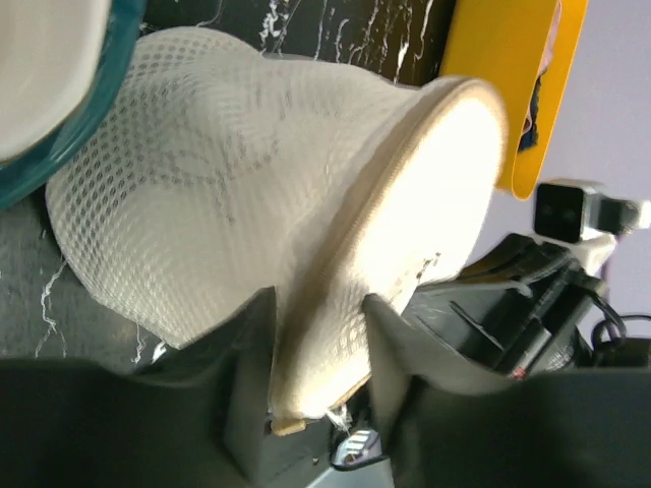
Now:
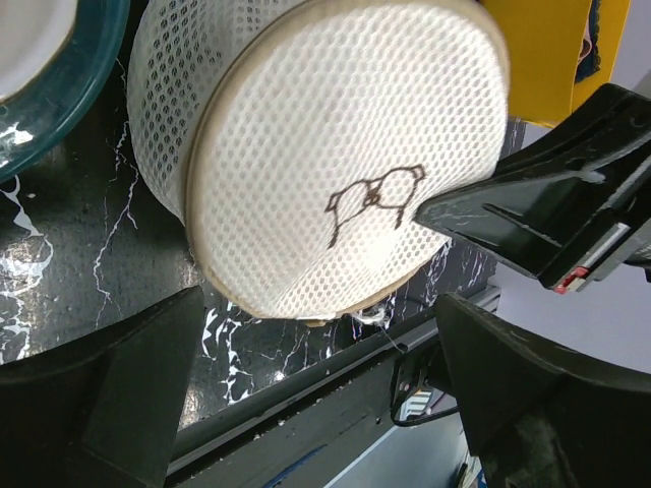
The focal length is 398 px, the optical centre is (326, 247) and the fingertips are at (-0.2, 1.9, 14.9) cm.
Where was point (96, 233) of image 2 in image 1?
[50, 260]
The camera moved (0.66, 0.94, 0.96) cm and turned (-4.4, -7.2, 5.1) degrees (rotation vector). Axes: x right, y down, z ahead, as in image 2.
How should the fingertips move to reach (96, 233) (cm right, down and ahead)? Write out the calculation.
Match in image 1: (50, 260)
Lens distortion: small
Corrected for the turn = (50, 260) rotated by (4.4, 7.2, -5.1) degrees = (120, 250)
Shift in x = 120 - 96 = 24 px
Pixels from centre = 120 - 326 = -206 px
Depth = (focal length × move right - pixels from centre × move ahead) / shift = (398 × 0.66 - (-206) × 0.96) / 24 = (262.68 - (-197.76)) / 24 = 460.44 / 24 = 19.2 cm
Right of the camera ≈ -11.3 cm
Down from the camera ≈ -0.7 cm
Offset = (right, down, depth) - fingertips = (-11.3, -0.7, 19.2) - (-0.2, 1.9, 14.9) = (-11.1, -2.6, 4.3) cm
Would the fingertips close on that exact spot? no
